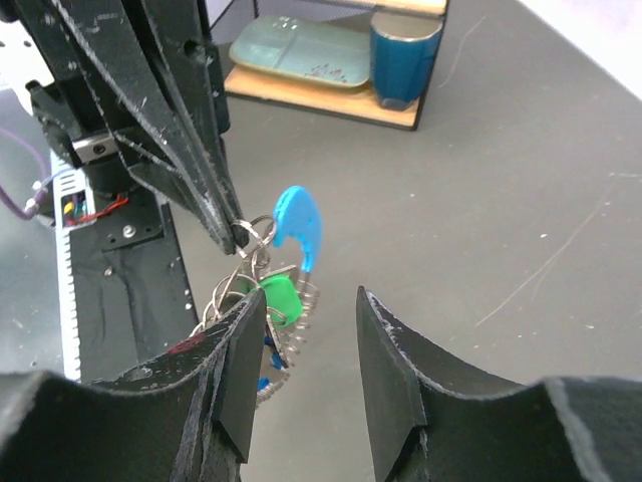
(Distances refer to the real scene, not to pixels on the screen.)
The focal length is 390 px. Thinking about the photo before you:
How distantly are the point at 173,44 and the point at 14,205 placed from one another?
0.341 m

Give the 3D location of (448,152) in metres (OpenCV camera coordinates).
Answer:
(0.174, -0.125, 0.533)

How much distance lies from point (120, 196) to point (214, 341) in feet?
1.453

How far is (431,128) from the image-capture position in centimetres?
55.7

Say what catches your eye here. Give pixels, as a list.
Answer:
- keyring (259,234)

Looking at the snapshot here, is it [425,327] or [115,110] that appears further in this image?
[425,327]

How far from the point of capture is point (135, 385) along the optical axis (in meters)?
0.064

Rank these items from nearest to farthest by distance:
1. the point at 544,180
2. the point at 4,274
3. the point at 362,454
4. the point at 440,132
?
the point at 362,454
the point at 4,274
the point at 544,180
the point at 440,132

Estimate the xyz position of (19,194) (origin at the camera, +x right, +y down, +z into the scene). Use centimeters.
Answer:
(-37.6, -6.2, 48.5)

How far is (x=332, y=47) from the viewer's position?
608mm

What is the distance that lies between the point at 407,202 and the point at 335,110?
0.178m

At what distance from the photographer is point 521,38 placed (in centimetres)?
67.9

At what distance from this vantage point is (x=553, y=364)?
385 mm

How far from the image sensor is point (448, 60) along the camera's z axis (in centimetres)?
64.1

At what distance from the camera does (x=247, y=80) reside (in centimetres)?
58.6

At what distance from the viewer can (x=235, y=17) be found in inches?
25.55

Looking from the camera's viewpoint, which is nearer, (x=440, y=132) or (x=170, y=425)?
(x=170, y=425)

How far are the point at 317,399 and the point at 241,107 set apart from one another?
0.417 m
